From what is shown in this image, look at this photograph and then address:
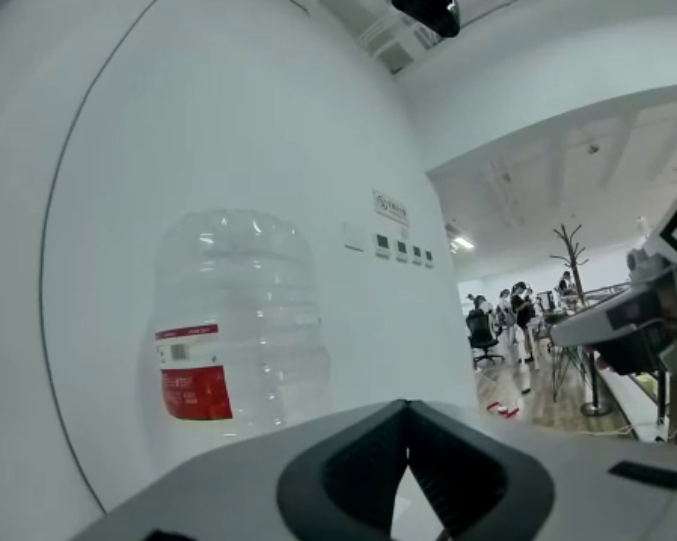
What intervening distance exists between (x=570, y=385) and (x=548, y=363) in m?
1.22

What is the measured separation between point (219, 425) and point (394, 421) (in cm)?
22.8

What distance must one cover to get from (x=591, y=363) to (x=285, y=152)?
265.0 centimetres

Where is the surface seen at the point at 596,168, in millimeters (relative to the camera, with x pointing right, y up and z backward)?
(4660, 2200, -2415)

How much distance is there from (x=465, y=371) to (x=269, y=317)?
4.346 feet

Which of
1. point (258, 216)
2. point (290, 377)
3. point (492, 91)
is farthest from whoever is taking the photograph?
point (492, 91)

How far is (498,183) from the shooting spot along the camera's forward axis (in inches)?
142.42

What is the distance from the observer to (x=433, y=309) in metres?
1.06

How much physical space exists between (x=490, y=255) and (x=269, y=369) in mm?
5968

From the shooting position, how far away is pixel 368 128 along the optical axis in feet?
3.63

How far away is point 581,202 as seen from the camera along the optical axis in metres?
3.32

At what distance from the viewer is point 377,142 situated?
1129mm

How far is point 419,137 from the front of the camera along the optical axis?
1.61 metres

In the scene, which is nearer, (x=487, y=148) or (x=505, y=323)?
(x=487, y=148)

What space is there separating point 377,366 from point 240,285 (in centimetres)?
58.3

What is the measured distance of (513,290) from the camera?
342.6 centimetres

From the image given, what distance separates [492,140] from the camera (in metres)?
1.18

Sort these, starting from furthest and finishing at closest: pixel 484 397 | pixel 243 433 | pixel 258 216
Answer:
pixel 484 397
pixel 258 216
pixel 243 433

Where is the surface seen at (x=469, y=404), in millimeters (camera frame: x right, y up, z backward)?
(758, -817, -1071)

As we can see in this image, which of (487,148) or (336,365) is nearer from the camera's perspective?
(336,365)

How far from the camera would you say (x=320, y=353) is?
0.32 m

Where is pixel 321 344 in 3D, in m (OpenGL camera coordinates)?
(-0.027, -0.108, -0.331)

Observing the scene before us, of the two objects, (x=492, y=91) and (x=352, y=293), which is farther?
(x=492, y=91)
